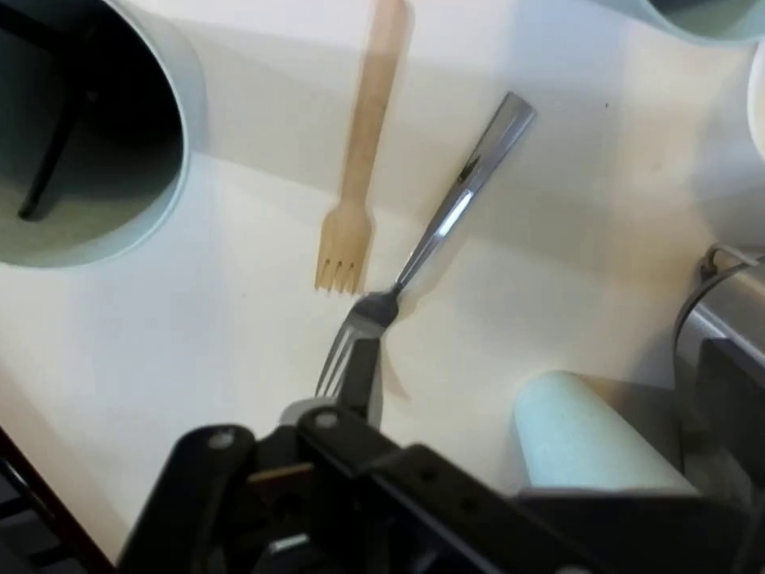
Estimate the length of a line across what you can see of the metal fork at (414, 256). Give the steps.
Real span ≈ 21.3 cm
Opposite edges: (315, 394), (526, 102)
Span in pixels = √((526 - 315)² + (394 - 102)²) = 360 px
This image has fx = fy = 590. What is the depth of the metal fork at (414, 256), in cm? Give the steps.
Distance from the camera = focal length · real span / span in pixels = 590 · 21.3 / 360 = 34.9 cm
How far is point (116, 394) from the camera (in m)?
0.349
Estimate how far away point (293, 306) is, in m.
0.342
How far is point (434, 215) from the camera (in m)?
0.332
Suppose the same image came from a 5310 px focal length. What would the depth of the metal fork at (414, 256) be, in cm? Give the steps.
Distance from the camera = focal length · real span / span in pixels = 5310 · 21.3 / 360 = 314.2 cm
